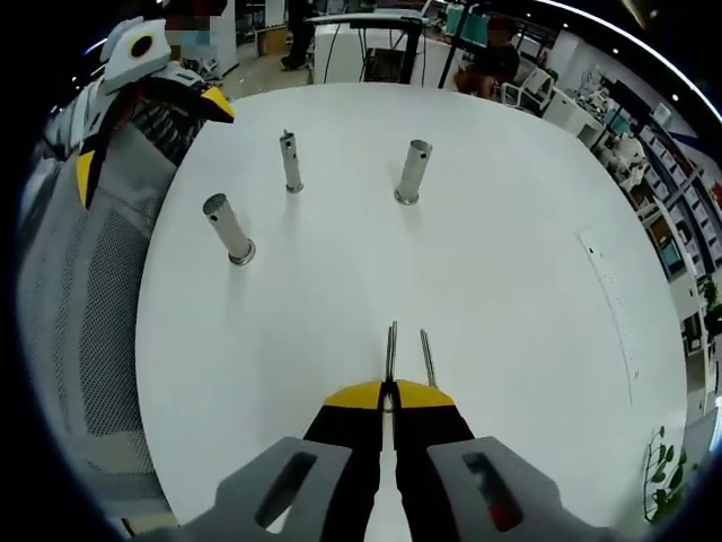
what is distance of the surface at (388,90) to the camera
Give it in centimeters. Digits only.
37.9
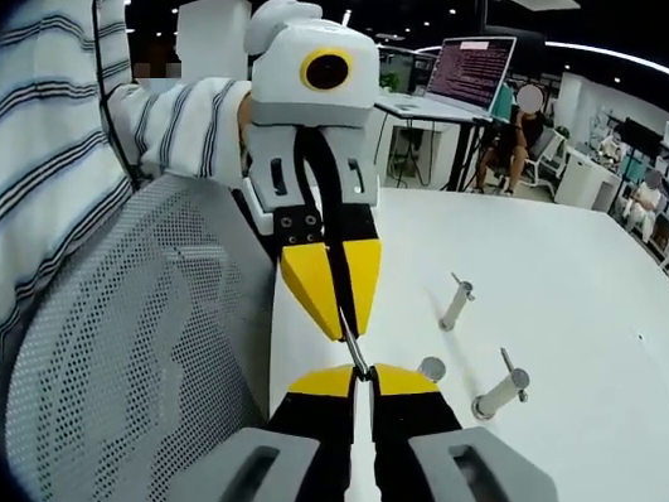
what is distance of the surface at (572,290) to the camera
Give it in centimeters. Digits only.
31.1
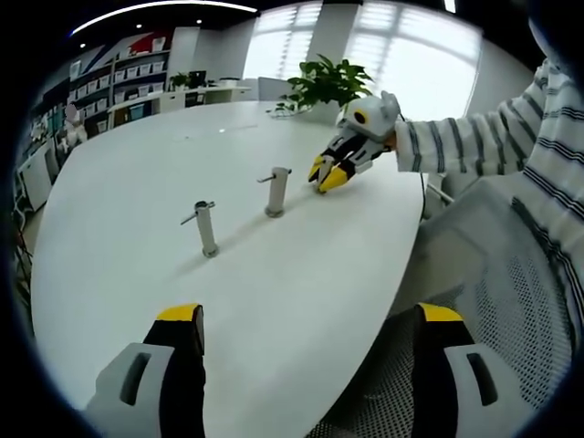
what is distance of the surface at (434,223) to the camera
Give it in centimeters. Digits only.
30.6
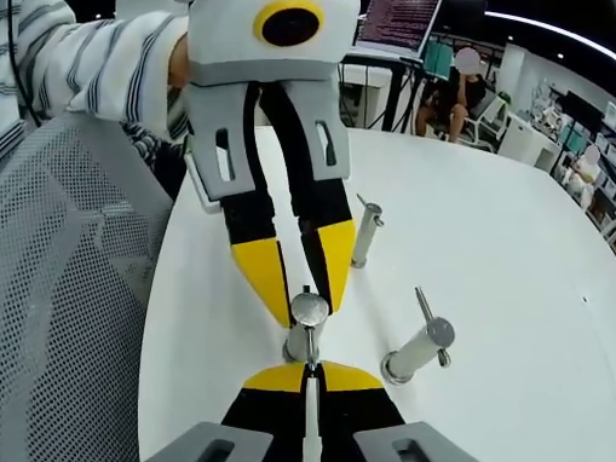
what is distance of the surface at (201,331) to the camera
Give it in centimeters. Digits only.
16.8
